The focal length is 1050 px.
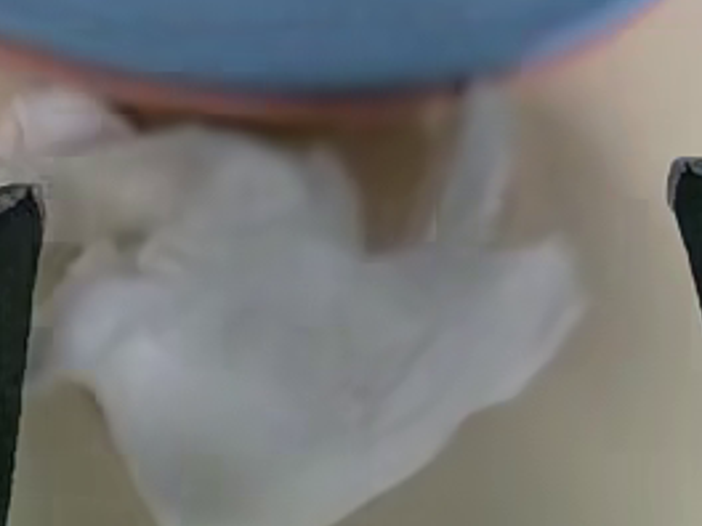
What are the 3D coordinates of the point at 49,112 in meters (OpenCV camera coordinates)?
(-0.034, -0.017, 0.116)

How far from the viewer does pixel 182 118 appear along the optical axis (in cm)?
11.7

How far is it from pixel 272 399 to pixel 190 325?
0.46 inches

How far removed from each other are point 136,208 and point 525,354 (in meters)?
0.05

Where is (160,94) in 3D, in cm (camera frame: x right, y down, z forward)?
(-2.1, -1.9, 11.4)

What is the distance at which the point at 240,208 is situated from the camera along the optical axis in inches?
4.54

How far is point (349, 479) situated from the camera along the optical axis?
0.12 m

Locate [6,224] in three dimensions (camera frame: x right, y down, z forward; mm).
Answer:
(-29, -3, 87)

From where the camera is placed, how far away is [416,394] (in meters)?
0.12

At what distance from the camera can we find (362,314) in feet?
0.39

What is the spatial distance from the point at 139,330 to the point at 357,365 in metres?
0.02

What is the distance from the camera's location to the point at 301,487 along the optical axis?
0.12 metres

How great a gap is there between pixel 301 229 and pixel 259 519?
0.03 meters

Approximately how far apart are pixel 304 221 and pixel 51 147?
29 mm

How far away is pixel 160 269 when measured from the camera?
0.11 meters

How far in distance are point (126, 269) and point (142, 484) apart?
23 millimetres

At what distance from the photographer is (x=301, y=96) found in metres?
0.12

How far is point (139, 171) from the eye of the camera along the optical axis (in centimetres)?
11.4
